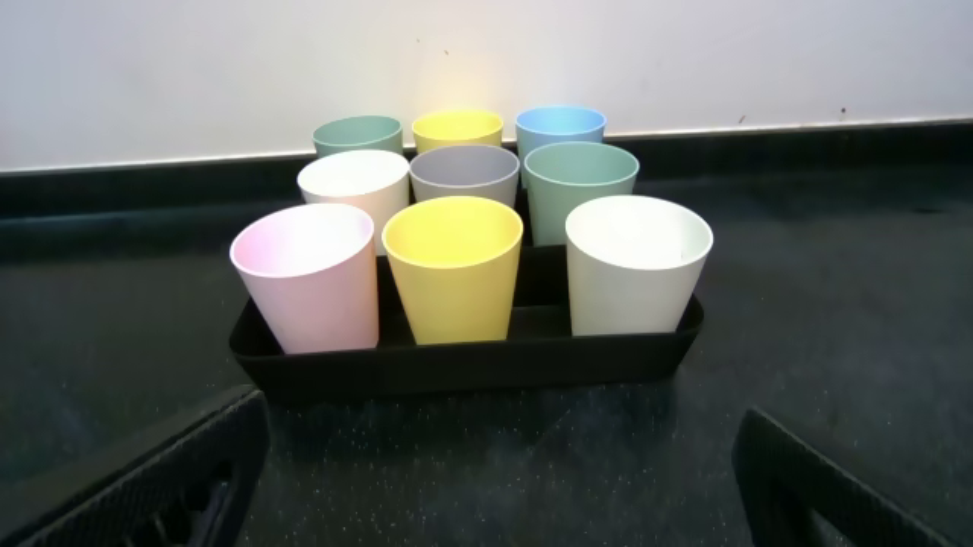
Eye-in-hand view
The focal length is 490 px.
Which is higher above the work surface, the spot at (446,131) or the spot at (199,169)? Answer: the spot at (446,131)
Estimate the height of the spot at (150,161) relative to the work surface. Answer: about 47 millimetres
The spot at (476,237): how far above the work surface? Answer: about 71 millimetres
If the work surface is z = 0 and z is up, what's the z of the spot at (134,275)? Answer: about 0 millimetres
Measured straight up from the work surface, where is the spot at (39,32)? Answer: about 171 millimetres
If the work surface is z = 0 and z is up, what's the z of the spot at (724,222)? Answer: about 0 millimetres
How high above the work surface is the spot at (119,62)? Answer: about 142 millimetres
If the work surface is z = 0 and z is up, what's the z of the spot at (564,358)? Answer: about 26 millimetres
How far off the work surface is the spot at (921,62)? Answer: about 104 millimetres
